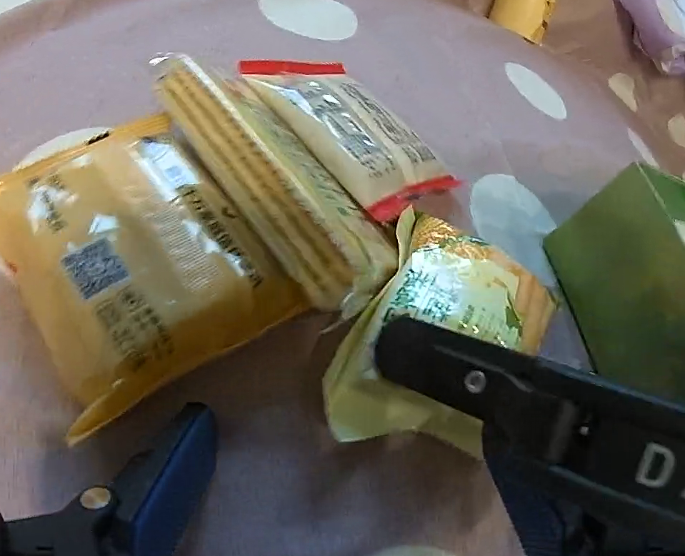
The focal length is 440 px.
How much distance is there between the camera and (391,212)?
15.1 centimetres

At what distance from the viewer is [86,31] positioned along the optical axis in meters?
0.165

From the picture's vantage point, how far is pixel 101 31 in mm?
169

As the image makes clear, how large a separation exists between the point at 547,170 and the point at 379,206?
0.173m

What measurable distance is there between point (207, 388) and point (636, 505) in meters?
0.110

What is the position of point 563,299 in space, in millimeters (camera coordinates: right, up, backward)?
(112, -10, -202)

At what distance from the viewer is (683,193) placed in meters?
0.208

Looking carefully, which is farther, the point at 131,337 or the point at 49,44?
the point at 49,44

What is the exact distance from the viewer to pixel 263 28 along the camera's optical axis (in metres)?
0.216

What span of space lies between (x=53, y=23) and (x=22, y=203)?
142 mm

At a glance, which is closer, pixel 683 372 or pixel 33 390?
pixel 33 390

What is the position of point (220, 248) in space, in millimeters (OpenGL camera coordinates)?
(-33, 8, -114)

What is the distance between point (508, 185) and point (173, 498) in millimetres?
222

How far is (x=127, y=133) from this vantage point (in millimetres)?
120

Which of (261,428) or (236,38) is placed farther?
(236,38)

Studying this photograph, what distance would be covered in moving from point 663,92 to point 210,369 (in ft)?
2.567

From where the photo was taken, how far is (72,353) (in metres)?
0.087

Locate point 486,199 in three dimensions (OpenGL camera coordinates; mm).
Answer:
(74, 41, -215)

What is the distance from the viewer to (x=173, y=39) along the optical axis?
7.28 inches

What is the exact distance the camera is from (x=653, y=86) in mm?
524

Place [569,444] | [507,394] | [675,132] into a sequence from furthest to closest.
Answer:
[675,132]
[507,394]
[569,444]

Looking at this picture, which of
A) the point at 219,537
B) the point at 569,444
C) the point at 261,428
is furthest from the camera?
the point at 261,428
